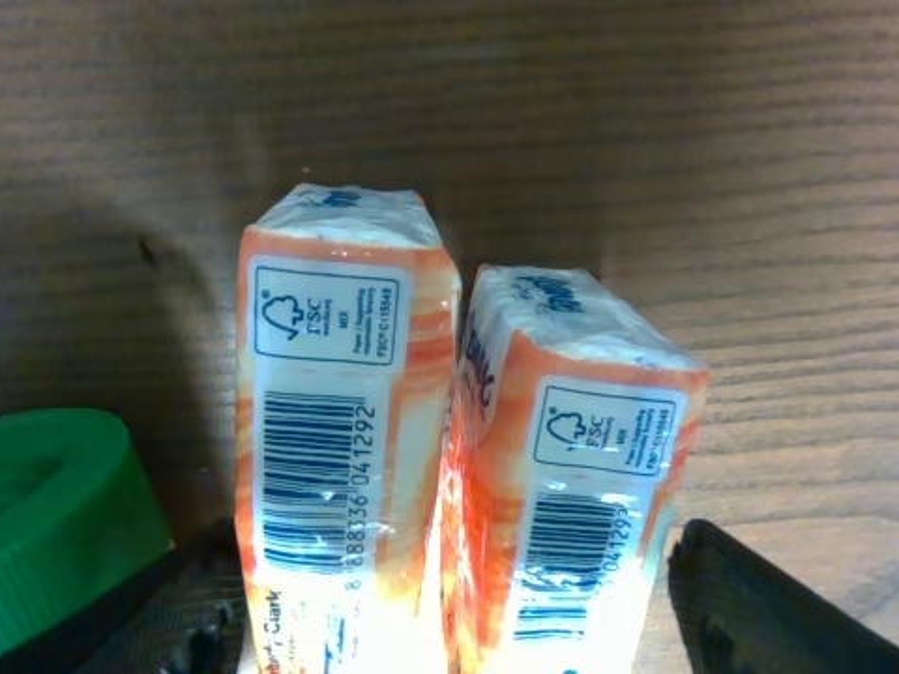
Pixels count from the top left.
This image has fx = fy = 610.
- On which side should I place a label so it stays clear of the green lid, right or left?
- right
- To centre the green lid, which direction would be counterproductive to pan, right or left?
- right
